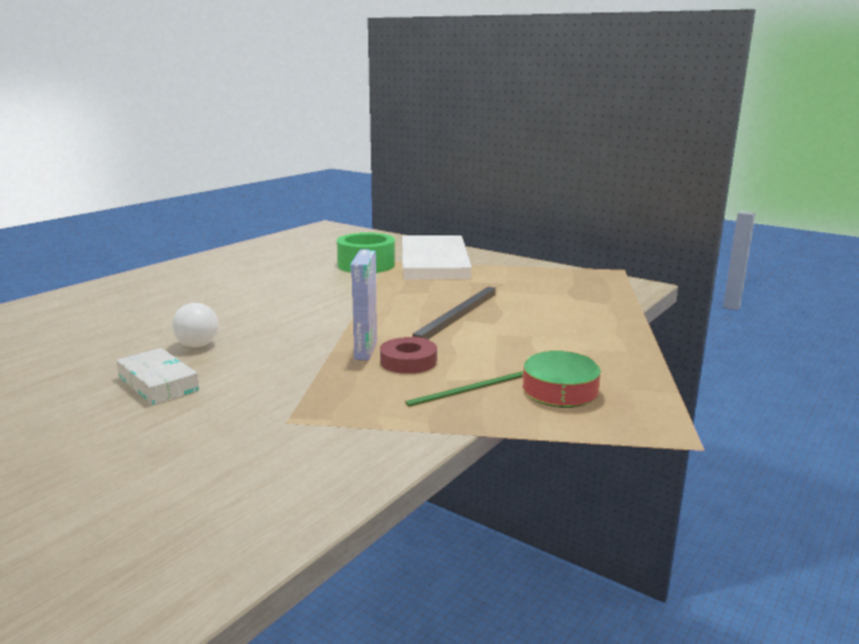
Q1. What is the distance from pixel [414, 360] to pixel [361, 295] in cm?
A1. about 10 cm

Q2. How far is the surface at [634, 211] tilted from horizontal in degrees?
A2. about 90 deg

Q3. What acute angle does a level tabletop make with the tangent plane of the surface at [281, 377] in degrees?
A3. about 0 deg

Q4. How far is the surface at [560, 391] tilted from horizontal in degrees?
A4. about 90 deg

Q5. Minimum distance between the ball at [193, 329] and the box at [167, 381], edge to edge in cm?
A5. about 4 cm

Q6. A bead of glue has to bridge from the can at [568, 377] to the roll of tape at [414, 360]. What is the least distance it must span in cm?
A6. about 11 cm

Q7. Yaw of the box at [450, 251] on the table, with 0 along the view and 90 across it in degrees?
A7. about 2 deg

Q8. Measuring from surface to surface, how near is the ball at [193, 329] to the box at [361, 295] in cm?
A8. about 18 cm

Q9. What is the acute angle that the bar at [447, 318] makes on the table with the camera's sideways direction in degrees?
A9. about 60 deg

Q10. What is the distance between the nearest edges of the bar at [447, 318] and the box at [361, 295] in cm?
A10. about 5 cm

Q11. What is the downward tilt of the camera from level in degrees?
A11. about 21 deg

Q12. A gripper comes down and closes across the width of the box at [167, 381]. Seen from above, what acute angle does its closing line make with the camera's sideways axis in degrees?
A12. about 42 deg

